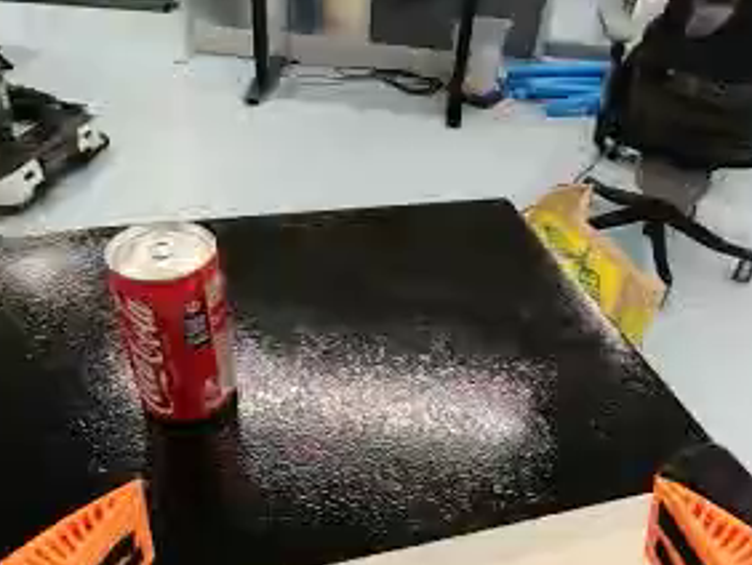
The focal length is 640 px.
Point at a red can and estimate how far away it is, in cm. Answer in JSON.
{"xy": [166, 267], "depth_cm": 31.4}
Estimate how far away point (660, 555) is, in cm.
17.3
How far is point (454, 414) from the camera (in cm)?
39.8
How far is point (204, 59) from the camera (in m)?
3.078
